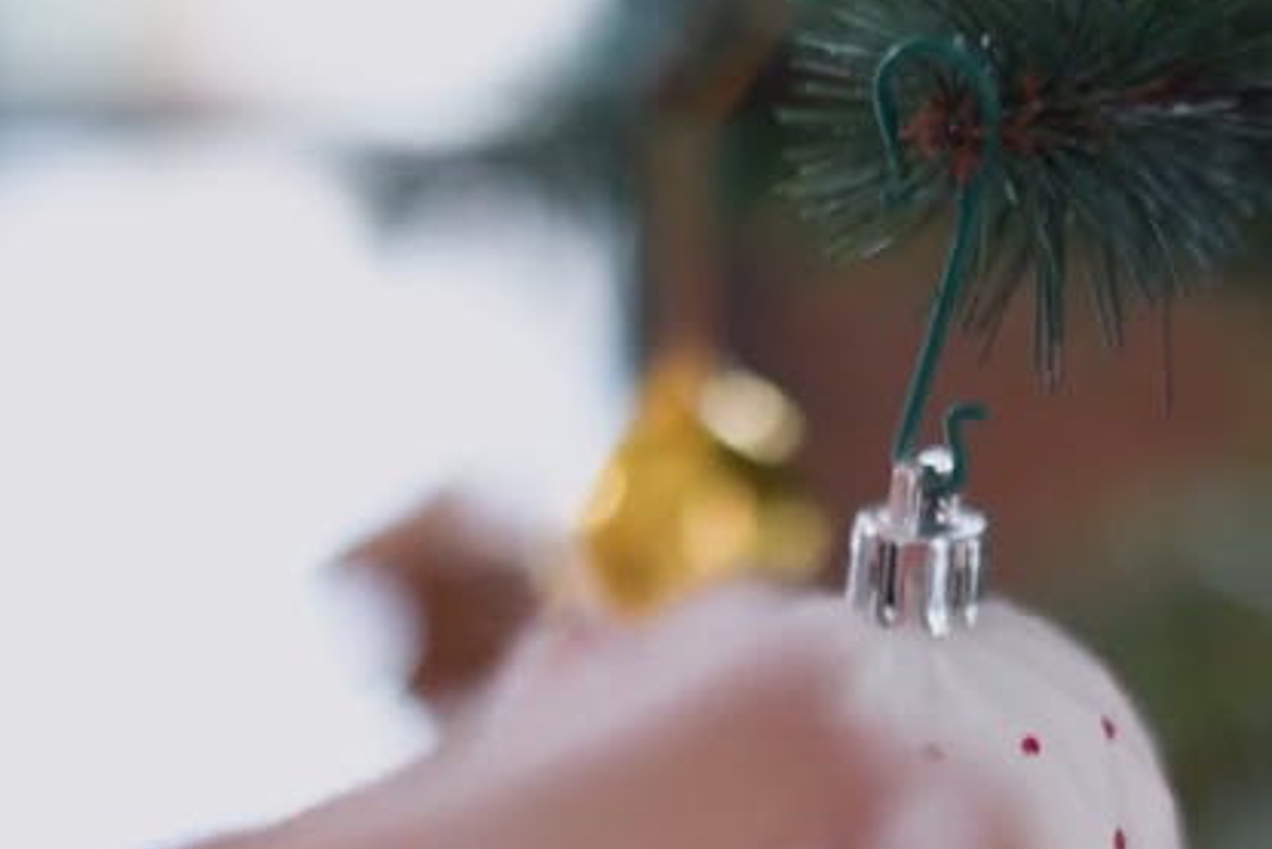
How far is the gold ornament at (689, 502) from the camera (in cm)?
64.4
